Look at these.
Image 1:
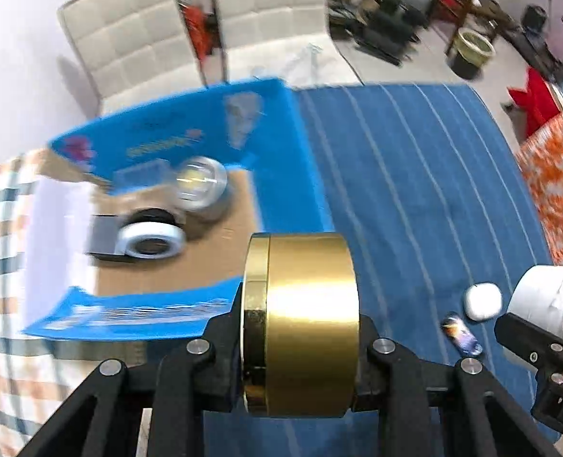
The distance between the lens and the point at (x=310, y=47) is 897 mm.
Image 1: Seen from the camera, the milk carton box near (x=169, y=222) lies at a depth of 313 mm.
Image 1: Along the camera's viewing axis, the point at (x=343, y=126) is 406 mm out.
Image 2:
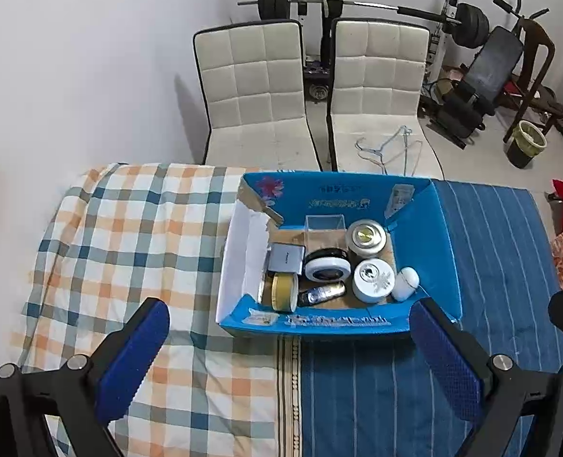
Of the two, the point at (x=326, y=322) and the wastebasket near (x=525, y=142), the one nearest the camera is the point at (x=326, y=322).
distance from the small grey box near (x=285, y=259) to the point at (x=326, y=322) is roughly 128 mm
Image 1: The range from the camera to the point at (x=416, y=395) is 58 mm.
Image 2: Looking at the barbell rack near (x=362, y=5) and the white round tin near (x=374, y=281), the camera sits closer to the white round tin.
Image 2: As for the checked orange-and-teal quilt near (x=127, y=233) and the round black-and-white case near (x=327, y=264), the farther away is the checked orange-and-teal quilt.
